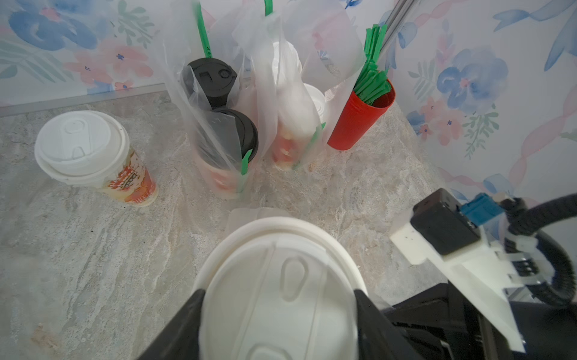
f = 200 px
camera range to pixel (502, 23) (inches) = 17.4
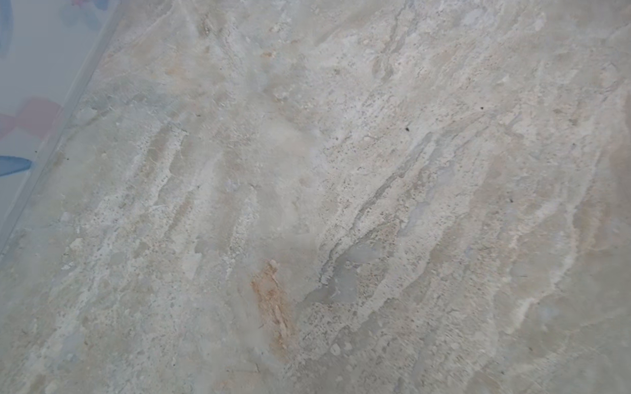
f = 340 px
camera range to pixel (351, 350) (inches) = 7.7
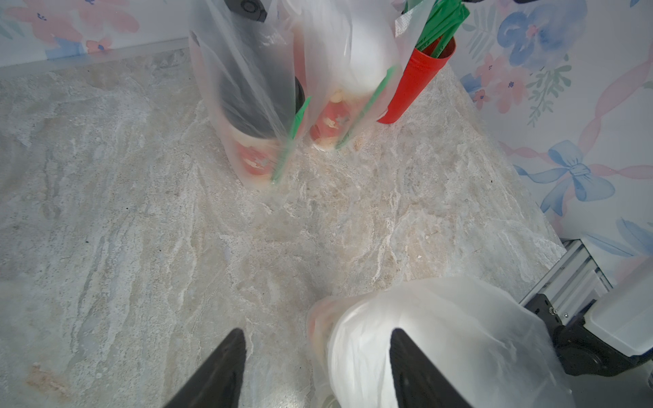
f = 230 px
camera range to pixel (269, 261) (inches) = 14.2
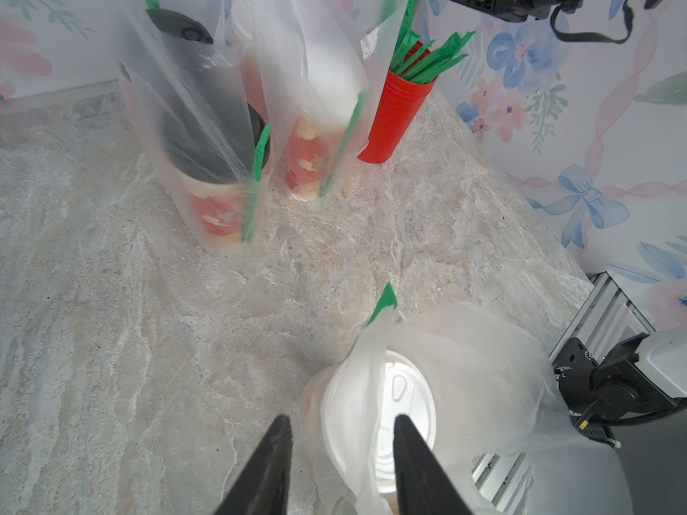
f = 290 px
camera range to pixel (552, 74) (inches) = 21.7
